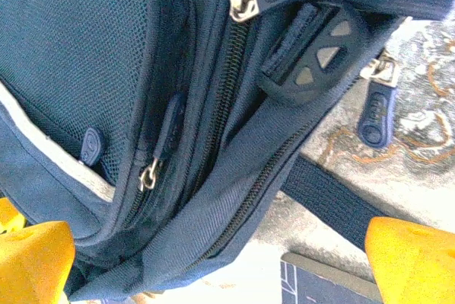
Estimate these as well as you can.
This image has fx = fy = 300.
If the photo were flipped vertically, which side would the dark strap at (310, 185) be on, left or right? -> right
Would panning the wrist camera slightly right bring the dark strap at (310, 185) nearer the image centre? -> yes
